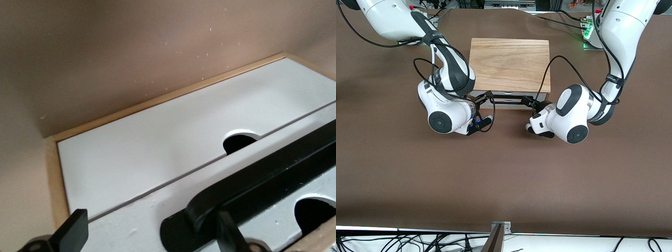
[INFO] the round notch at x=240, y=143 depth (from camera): 22.6 cm.
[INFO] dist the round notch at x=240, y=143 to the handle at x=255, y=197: 7.5 cm.
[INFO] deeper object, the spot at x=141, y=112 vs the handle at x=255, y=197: The spot at x=141, y=112.
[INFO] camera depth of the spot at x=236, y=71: 30.7 cm.
